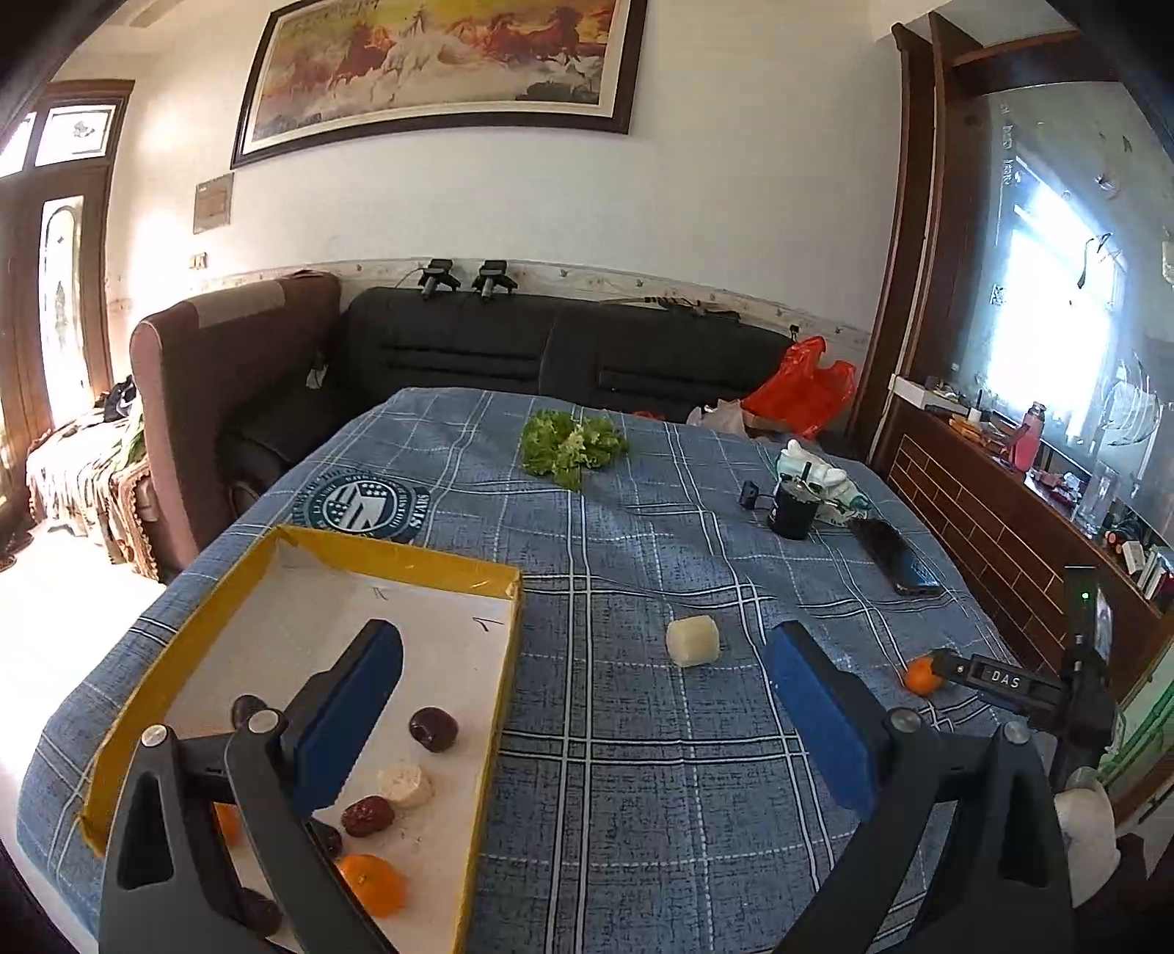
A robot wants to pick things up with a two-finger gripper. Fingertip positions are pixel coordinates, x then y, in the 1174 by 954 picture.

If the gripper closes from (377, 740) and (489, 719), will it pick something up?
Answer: Yes

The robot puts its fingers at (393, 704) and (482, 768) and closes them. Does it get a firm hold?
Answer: Yes

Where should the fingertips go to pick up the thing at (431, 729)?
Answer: [[395, 740], [475, 729]]

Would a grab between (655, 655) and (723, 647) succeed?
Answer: Yes

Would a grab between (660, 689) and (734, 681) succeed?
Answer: No

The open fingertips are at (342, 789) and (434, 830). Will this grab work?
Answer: Yes

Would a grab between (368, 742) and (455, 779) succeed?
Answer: No

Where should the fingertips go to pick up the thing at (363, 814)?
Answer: [[361, 773], [413, 834]]

